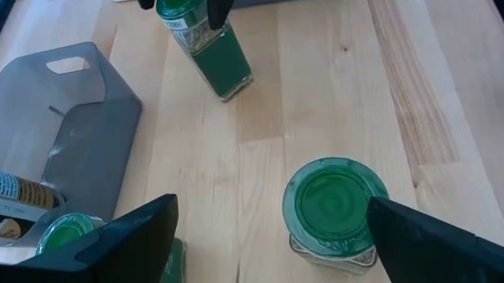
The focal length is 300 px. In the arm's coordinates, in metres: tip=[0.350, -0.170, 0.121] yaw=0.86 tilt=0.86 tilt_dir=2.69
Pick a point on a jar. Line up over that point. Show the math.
Jar: pixel (334, 209)
Where the gripper would land: (303, 259)
Gap right in the picture ≈ 0.026 m
Gap up in the picture ≈ 0.004 m
Picture right, in the arm's axes = (cos(yaw), sin(yaw)) = (cos(0.86), sin(0.86)) = (0.652, 0.758)
Picture up, in the arm's axes = (-sin(yaw), cos(yaw)) = (-0.758, 0.652)
Move = gap right · picture right + gap up · picture up = 0.026 · (0.652, 0.758) + 0.004 · (-0.758, 0.652) = (0.014, 0.022) m
New position = tip + move = (0.350, -0.170) + (0.014, 0.022) = (0.364, -0.148) m
Distance to move = √(0.014² + 0.022²) = 0.026 m
Lined up before moving (within 0.02 m)? 0.026 ≥ 0.02, so no
